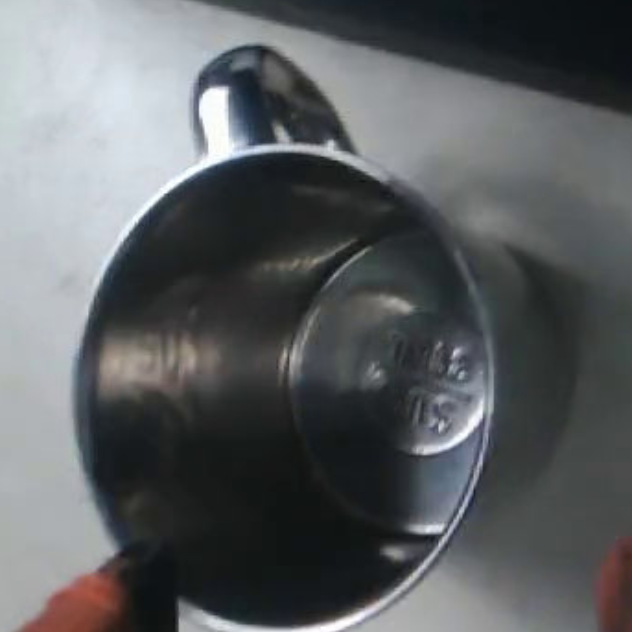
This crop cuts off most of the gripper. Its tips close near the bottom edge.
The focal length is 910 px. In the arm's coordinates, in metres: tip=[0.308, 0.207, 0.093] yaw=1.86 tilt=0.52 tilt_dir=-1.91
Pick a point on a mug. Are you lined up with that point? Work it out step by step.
Mug: pixel (290, 413)
Going straight down, the gripper lands at: (578, 482)
Error right in the picture ≈ -0.068 m
Error up in the picture ≈ 0.014 m
Picture right, in the arm's axes = (cos(yaw), sin(yaw)) = (cos(1.86), sin(1.86)) = (-0.285, 0.958)
Picture up, in the arm's axes = (-sin(yaw), cos(yaw)) = (-0.958, -0.285)
Move = error right · picture right + error up · picture up = -0.068 · (-0.285, 0.958) + 0.014 · (-0.958, -0.285) = (0.006, -0.069) m
Goal = tip + move = (0.308, 0.207) + (0.006, -0.069) = (0.314, 0.138) m
Distance to move = √(0.006² + (-0.069)²) = 0.069 m
Lined up (within 0.02 m)? 0.069 ≥ 0.02, so no
